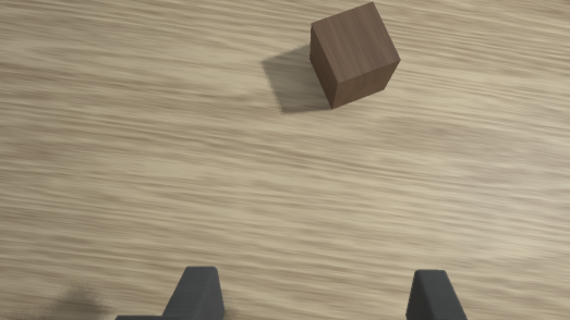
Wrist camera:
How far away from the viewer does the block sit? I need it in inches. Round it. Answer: 8 inches.
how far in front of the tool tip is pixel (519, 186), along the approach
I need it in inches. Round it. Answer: 5 inches.
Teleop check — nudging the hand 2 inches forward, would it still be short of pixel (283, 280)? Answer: Yes.
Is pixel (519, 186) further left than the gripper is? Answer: No.
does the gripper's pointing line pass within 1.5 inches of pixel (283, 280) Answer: No.
